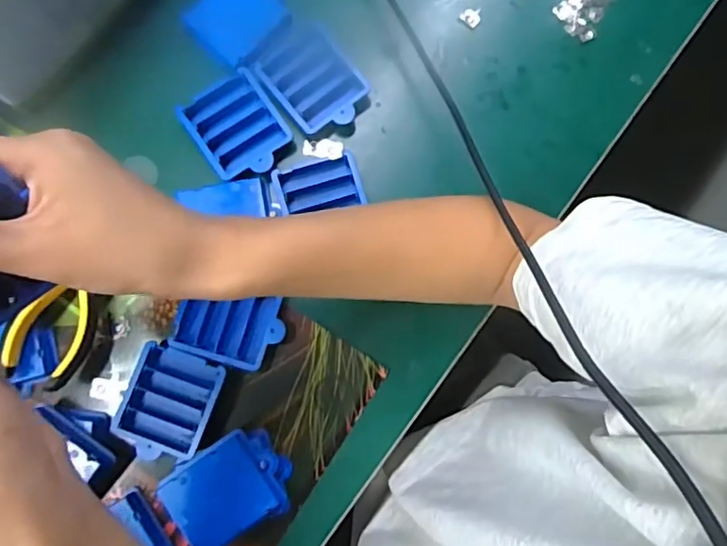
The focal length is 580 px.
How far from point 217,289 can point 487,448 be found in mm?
251

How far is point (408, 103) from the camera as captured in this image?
19.24 inches

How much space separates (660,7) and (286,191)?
14.26 inches

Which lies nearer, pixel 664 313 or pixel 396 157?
pixel 664 313

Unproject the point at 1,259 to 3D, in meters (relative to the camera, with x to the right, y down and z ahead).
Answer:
(-0.144, -0.005, 0.249)

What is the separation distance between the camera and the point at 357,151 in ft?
1.570

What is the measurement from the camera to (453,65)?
47.9 centimetres

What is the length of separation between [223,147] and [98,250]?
218 millimetres

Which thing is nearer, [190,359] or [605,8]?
[190,359]

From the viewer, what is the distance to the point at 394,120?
48.4 cm

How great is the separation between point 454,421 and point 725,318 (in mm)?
316

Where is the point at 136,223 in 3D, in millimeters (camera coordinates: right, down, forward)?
(-99, -21, 268)

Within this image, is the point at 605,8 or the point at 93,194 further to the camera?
the point at 605,8

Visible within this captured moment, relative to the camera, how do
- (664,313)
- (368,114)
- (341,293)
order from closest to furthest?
(664,313) → (341,293) → (368,114)

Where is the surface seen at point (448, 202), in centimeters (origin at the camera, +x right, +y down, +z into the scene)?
(5.4, -4.3, 35.7)

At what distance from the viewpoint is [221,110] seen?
18.43 inches

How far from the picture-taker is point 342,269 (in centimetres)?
34.5

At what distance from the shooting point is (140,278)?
10.78 inches

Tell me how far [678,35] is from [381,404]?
0.404 meters

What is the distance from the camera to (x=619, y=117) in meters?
0.475

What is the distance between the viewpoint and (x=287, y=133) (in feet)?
1.536

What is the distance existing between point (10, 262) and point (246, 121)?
25.2cm

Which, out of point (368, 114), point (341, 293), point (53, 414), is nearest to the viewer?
point (341, 293)
